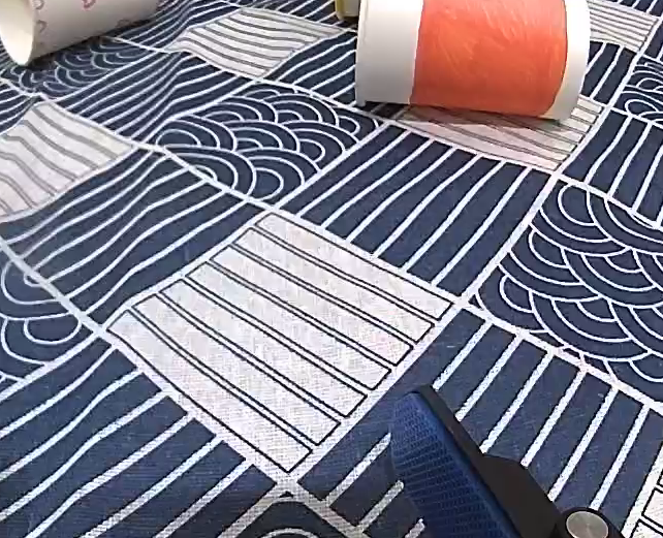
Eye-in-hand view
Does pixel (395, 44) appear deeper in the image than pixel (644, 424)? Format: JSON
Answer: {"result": true}
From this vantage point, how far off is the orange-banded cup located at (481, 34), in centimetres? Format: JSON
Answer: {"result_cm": 22.3}
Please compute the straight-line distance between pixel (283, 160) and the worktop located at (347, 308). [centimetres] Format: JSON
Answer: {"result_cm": 8.1}
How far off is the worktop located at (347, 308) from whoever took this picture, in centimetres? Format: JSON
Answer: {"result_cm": 18.6}
